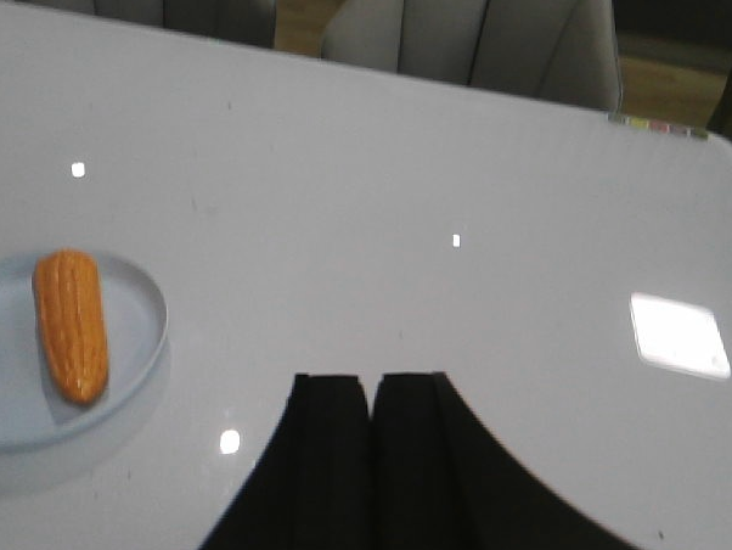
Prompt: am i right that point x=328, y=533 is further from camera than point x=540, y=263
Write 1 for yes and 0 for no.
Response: 0

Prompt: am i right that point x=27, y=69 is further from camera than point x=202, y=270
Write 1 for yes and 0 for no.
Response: 1

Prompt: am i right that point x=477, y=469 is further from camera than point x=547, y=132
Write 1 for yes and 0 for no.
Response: 0

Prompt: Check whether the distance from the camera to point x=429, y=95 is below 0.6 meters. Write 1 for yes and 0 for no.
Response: 0

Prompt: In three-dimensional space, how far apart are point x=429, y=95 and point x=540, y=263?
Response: Around 0.358 meters.

